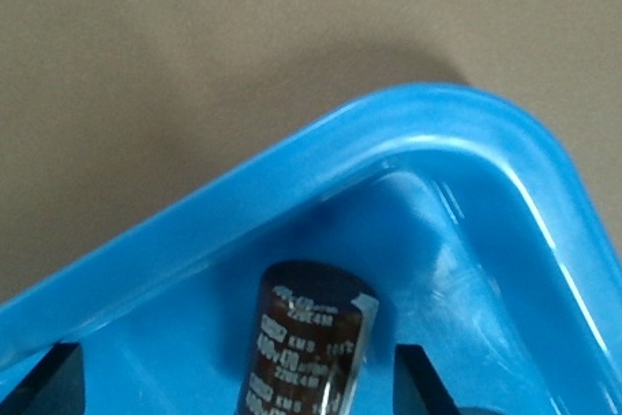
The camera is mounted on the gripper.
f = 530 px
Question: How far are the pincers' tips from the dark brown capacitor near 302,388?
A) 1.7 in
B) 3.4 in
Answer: A

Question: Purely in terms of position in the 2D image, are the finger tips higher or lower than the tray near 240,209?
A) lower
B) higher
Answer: A

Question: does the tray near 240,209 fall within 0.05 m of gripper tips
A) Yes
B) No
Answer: B

